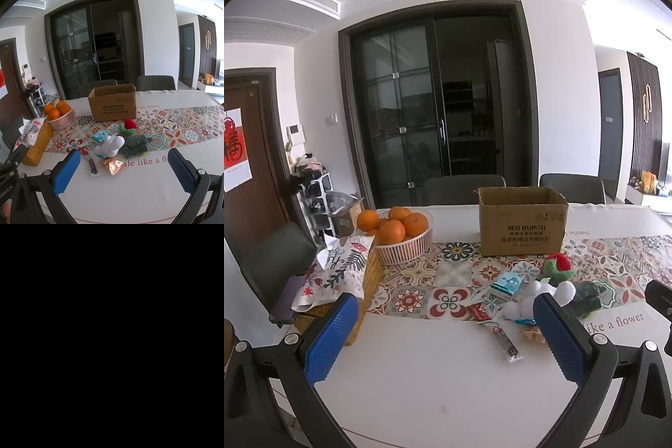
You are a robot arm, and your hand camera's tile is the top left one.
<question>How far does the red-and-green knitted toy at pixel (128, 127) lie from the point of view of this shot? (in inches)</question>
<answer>17.0 inches</answer>
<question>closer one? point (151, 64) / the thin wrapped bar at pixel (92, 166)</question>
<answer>the thin wrapped bar at pixel (92, 166)</answer>
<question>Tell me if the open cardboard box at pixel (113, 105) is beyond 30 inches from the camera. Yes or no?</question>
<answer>no</answer>
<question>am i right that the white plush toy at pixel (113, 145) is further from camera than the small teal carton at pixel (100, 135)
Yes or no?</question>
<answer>no</answer>
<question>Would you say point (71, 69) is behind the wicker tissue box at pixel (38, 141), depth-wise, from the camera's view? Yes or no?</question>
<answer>yes</answer>
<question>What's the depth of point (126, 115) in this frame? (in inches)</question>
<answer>21.6 inches</answer>
